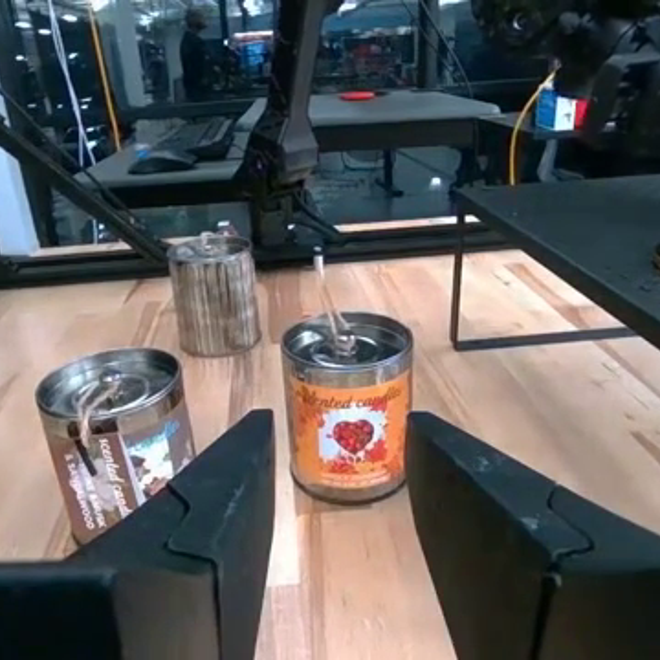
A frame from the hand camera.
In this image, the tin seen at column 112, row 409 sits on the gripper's left.
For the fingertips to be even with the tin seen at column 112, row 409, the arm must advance 16.2 centimeters.
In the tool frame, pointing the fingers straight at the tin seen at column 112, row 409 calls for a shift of 9.5 centimeters to the left and 8.1 centimeters down.
